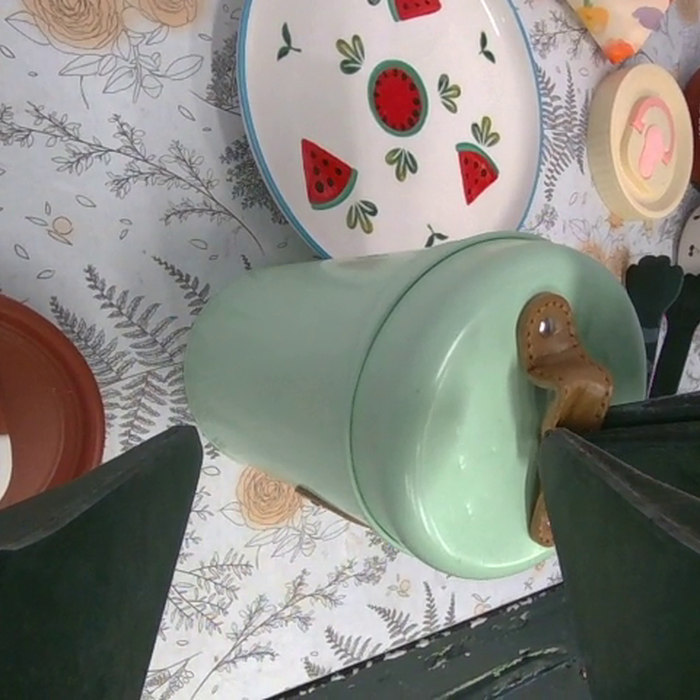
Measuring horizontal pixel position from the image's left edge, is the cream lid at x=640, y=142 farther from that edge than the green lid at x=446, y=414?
yes
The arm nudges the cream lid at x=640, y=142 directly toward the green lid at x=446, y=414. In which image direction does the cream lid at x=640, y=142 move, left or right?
left
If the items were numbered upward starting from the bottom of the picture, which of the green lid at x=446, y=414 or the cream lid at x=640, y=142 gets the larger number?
the cream lid
